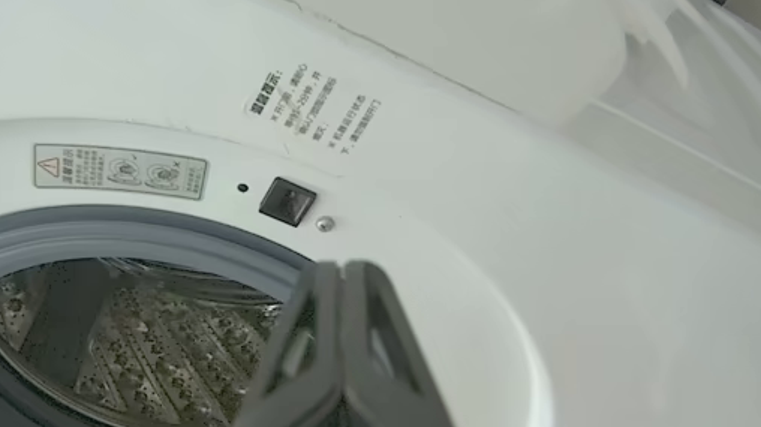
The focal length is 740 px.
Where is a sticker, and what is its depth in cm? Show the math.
Position in the image: (68, 165)
Edges: (33, 164), (204, 176)
Size in the image = √((204 − 33)² + (176 − 164)²) = 171 px
True size ≈ 8.1 cm
Depth = focal length × true size ÷ size in the image = 740 × 8.1 ÷ 171 = 35.1 cm
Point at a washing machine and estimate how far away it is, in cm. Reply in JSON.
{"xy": [27, 27], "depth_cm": 28.6}
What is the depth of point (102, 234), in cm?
37.8
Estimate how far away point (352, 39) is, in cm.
28.6
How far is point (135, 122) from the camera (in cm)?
31.1
